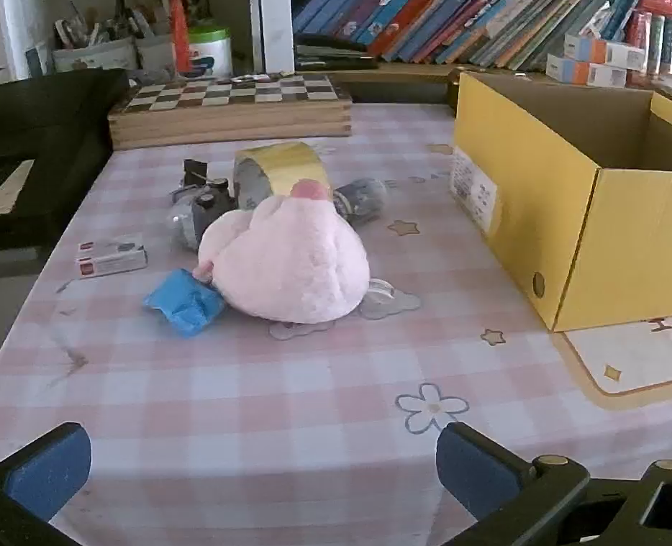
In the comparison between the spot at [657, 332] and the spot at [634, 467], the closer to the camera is the spot at [634, 467].
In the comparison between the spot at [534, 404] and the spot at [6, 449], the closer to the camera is the spot at [6, 449].
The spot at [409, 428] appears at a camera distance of 0.274 m.
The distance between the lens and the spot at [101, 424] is 0.265 m.
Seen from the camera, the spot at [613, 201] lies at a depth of 0.285 m.
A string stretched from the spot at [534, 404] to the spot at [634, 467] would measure 0.090 m.
